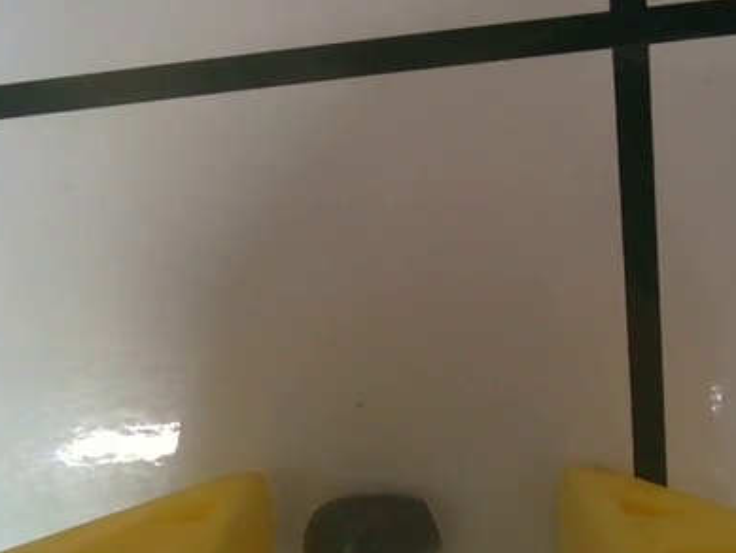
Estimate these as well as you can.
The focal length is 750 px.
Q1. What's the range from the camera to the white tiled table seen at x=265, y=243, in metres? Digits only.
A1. 0.090

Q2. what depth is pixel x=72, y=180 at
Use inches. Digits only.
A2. 3.6

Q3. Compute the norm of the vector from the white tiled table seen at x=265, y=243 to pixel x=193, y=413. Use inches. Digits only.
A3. 1.0

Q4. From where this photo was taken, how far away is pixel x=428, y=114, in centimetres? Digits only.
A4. 8.4

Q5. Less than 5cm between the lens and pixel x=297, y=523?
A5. No

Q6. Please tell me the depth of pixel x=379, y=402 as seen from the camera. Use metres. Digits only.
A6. 0.094

